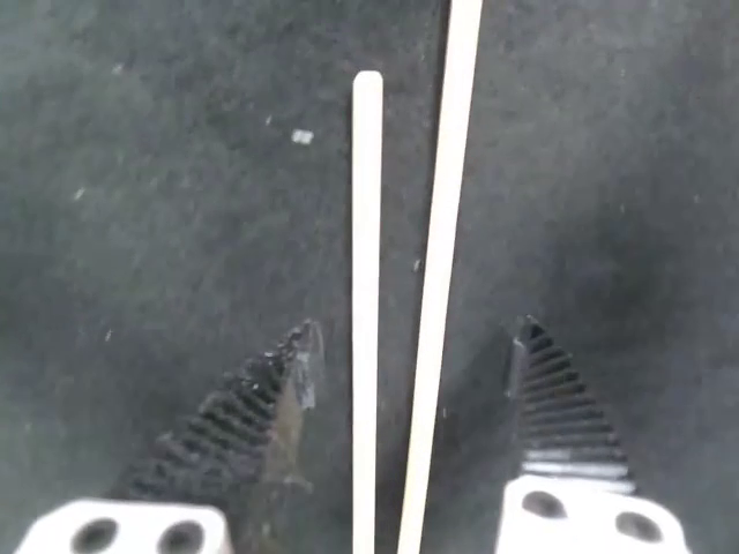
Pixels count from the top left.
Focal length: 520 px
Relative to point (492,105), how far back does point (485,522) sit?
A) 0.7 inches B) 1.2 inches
B)
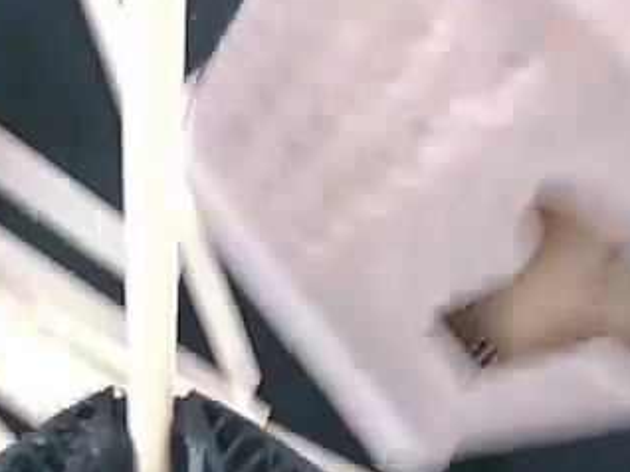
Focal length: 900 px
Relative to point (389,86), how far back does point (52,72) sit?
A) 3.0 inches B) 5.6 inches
A)
